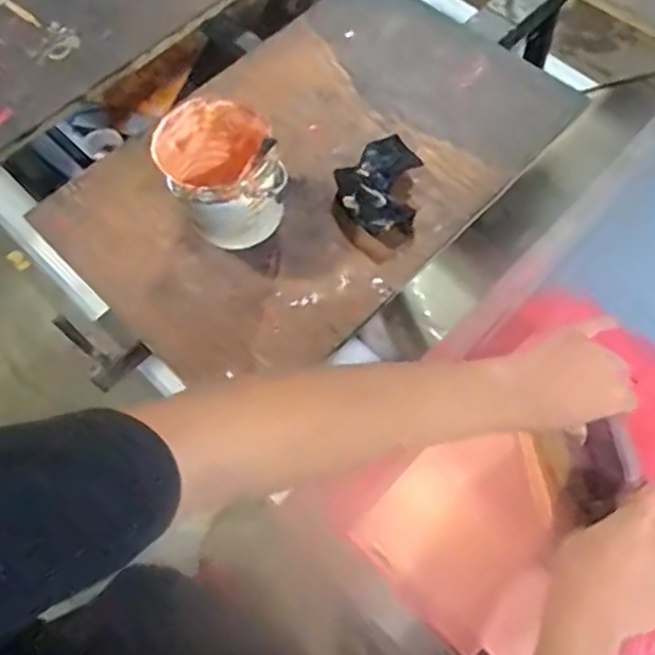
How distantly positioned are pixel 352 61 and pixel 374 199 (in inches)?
9.99

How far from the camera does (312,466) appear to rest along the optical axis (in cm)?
41.5

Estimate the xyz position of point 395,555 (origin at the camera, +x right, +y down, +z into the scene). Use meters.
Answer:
(0.063, 0.208, 0.614)

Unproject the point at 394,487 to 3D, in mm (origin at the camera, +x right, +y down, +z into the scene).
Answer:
(63, 150, 628)

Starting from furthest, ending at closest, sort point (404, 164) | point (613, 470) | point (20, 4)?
point (20, 4)
point (404, 164)
point (613, 470)

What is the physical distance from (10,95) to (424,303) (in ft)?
2.613

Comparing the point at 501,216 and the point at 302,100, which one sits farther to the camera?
the point at 501,216

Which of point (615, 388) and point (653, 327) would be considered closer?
point (615, 388)

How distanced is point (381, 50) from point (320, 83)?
9.9 cm

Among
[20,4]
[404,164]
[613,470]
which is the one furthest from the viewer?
[20,4]

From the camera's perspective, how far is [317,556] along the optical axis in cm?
60.8

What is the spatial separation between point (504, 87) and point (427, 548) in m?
0.596

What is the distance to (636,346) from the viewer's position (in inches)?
25.99

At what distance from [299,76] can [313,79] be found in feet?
0.062

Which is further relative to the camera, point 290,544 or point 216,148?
point 216,148

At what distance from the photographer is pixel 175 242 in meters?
0.797

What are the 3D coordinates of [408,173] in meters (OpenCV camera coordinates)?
(0.095, -0.182, 0.767)

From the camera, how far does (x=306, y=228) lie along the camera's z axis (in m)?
0.765

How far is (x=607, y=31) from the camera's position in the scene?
205.7cm

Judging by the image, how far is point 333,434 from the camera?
0.416 m

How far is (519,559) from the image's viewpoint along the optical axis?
599mm

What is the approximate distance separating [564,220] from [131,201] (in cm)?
50.6

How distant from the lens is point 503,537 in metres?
0.610
